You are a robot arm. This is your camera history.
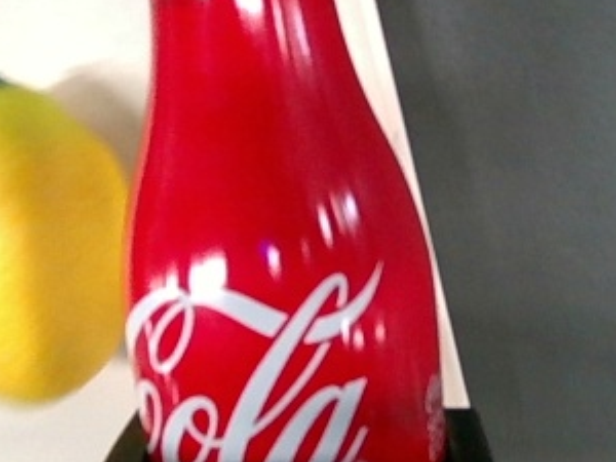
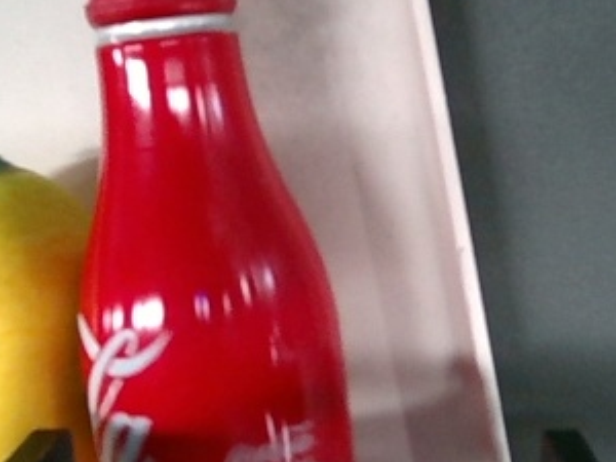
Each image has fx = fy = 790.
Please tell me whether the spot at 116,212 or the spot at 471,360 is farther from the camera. The spot at 471,360.
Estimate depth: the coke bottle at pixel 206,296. Approximately 14 cm.
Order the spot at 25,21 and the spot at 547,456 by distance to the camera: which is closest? The spot at 547,456, by the look of it.
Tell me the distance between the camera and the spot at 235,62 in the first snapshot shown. Close to 11 cm.
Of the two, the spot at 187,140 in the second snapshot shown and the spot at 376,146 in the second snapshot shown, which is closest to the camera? The spot at 187,140 in the second snapshot shown, I think.
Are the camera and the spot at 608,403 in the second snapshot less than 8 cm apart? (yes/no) No.
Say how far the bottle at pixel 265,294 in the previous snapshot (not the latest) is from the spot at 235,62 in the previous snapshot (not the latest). Roughly 3 cm in a straight line.
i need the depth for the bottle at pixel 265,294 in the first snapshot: Roughly 12 cm from the viewpoint.
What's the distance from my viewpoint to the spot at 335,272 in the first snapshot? It's about 12 cm away.
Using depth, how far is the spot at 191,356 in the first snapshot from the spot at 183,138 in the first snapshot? Looks like 3 cm.
